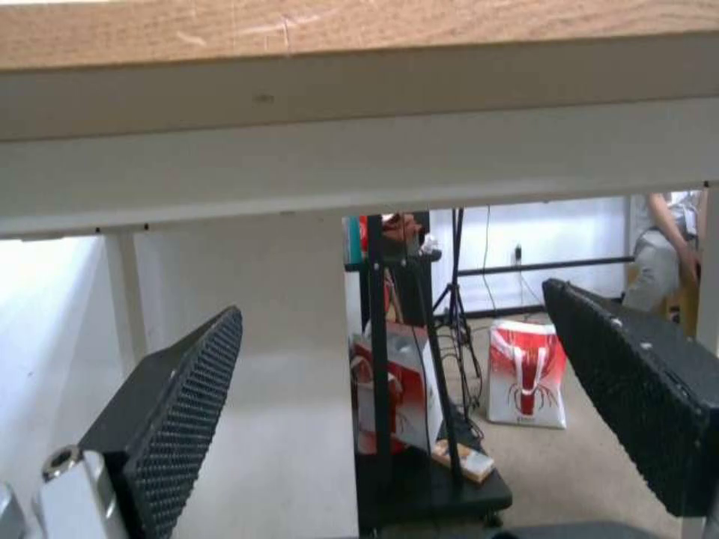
- How far does the camera sit from point (336, 343), in inches? Roughly is fine. Format: JSON
- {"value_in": 34}
- How far back from the lens is point (144, 318), in inches? Roughly is fine. Format: JSON
- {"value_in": 32}
- is point (484, 271) behind point (377, 240) depth-wise
Format: JSON
- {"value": true}
- So how far away from us is point (470, 227) in this picture, in inches? Roughly is fine. Format: JSON
- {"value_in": 117}
- From the camera's point of view, is point (616, 85) more than 19 inches away? Format: JSON
- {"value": false}
- the depth at point (199, 193), in inches? Roughly is fine. Format: JSON
- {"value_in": 10}
